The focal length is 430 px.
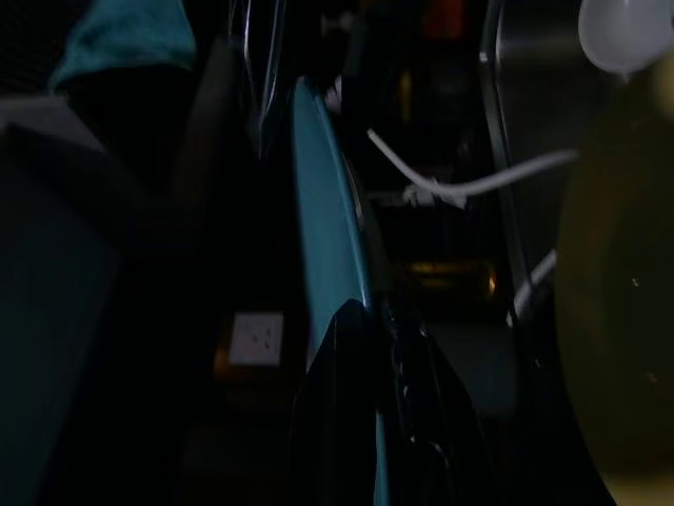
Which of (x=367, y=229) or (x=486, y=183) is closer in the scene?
(x=367, y=229)

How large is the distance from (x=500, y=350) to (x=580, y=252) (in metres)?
0.276

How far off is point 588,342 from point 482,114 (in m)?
0.573

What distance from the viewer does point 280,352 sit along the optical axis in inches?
26.32

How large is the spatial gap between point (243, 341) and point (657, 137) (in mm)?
599

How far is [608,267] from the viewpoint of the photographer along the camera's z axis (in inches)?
9.60

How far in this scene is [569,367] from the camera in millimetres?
278

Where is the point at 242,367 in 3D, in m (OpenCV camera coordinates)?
(-0.152, 0.183, 0.664)

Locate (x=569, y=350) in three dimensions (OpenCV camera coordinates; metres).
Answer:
(0.149, 0.066, 0.277)

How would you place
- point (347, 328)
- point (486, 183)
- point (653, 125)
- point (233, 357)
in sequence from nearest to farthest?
point (347, 328), point (653, 125), point (486, 183), point (233, 357)

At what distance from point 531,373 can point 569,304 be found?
0.773 ft

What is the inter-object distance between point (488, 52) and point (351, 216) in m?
0.757

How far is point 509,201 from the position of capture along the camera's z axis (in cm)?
62.0

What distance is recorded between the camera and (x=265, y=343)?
2.219 feet

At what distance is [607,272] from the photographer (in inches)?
9.65

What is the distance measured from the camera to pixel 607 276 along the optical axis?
24.6 centimetres

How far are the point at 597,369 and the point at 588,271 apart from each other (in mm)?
59

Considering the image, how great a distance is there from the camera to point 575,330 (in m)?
0.270

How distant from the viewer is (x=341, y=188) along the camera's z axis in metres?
0.119

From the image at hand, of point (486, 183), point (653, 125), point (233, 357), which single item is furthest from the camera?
point (233, 357)

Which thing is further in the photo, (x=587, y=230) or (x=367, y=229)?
(x=587, y=230)

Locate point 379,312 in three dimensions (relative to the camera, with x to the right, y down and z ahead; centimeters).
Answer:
(0.8, 1.3, 9.2)

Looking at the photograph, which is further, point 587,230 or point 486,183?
point 486,183
